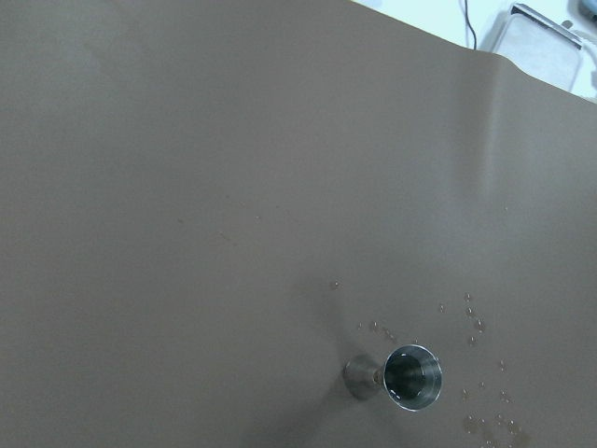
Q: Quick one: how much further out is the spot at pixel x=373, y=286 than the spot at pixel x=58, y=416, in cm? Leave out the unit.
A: 8.9
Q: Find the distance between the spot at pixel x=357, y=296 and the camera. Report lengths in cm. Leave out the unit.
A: 45.8
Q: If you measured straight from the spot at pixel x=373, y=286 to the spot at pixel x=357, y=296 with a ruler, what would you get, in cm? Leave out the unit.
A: 2.2
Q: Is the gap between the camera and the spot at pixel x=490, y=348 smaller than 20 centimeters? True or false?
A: false
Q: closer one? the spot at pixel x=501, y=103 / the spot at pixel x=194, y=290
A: spot at pixel x=194, y=290
